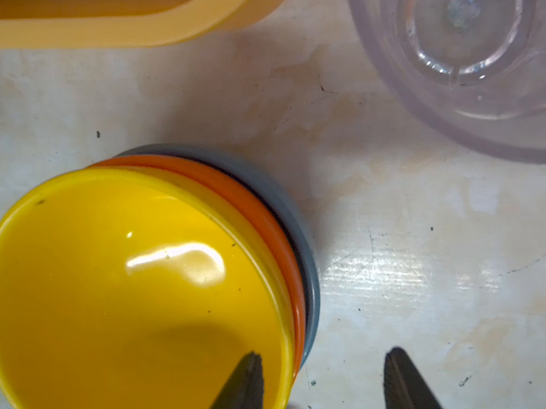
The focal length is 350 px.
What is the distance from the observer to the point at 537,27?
12.4 cm

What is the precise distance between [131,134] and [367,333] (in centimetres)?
15.9

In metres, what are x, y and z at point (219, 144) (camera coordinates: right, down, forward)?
(-0.026, -0.029, 0.182)

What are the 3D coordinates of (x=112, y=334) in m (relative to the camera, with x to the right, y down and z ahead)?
(-0.065, 0.050, 0.163)

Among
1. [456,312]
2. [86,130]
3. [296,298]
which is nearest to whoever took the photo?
[296,298]

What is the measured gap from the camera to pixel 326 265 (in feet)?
0.603

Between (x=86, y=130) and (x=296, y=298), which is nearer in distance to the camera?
(x=296, y=298)

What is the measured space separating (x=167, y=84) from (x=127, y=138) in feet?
0.121

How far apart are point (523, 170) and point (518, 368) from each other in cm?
9.6

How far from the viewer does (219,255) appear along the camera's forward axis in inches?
6.29

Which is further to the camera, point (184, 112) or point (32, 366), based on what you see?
point (184, 112)

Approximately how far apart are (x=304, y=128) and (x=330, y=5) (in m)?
0.053

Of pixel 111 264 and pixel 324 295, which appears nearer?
pixel 111 264

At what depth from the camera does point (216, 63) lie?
17.0cm

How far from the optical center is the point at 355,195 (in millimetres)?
168

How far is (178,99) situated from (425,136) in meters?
0.122

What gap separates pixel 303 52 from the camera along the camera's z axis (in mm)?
157

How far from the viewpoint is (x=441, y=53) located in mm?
138

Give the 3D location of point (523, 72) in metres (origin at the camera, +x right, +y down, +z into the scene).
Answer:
(0.106, -0.052, 0.131)

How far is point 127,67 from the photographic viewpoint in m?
0.185

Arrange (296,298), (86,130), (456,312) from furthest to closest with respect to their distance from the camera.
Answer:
1. (86,130)
2. (456,312)
3. (296,298)

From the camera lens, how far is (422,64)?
141 millimetres

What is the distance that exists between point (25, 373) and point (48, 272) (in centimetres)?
3.5
